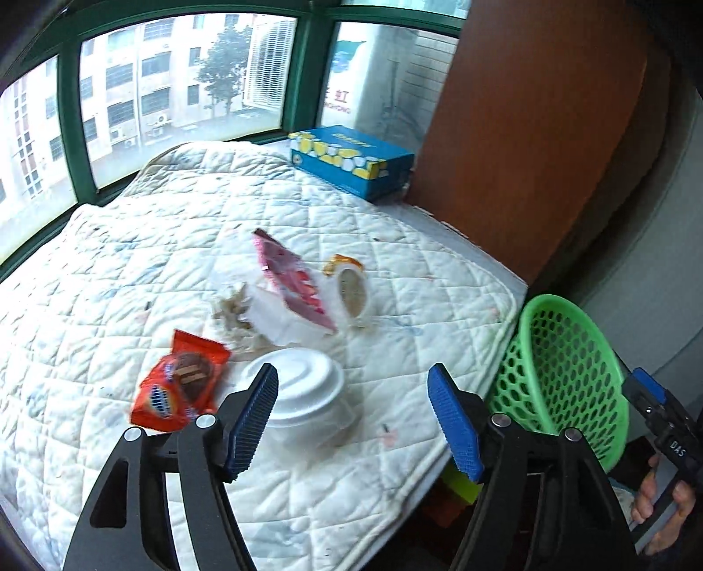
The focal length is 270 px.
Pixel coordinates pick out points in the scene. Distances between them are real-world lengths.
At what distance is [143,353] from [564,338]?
1.973 feet

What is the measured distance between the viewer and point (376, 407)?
0.790ft

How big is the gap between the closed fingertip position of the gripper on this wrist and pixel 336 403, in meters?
0.08

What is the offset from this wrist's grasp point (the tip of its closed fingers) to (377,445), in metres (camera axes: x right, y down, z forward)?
(0.024, 0.097, 0.086)

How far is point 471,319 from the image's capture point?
33.2 cm

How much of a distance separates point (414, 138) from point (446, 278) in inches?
38.04

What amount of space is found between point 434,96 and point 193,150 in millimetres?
978

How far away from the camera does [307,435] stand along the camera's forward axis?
0.18 m

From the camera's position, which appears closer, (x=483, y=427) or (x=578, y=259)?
(x=483, y=427)

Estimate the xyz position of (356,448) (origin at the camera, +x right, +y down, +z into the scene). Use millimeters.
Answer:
(5, 132, 213)

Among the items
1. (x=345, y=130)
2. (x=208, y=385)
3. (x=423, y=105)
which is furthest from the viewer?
(x=423, y=105)

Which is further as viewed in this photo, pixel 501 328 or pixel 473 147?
pixel 473 147

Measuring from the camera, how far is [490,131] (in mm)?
330

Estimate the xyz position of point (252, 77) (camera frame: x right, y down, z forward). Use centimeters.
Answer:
(-26.1, -58.7, 50.3)

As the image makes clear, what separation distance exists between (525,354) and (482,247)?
0.27 metres

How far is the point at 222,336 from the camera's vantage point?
0.26m

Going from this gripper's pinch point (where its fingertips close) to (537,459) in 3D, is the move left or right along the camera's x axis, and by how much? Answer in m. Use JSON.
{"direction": "right", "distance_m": 0.056}

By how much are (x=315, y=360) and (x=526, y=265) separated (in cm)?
40.5

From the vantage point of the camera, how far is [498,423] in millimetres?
69

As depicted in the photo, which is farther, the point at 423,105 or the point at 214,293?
the point at 423,105

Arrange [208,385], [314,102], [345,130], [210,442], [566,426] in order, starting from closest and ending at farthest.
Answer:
1. [210,442]
2. [208,385]
3. [566,426]
4. [345,130]
5. [314,102]

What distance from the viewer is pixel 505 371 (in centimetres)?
30.4

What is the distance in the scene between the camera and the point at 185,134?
486 millimetres

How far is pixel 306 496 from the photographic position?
0.577 ft

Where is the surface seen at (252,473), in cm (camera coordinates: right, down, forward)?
(-8.2, 14.6, 18.2)

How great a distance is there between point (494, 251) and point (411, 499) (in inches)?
16.62

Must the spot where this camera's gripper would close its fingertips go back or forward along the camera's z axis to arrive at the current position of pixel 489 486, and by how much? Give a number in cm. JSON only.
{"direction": "back", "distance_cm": 8.2}
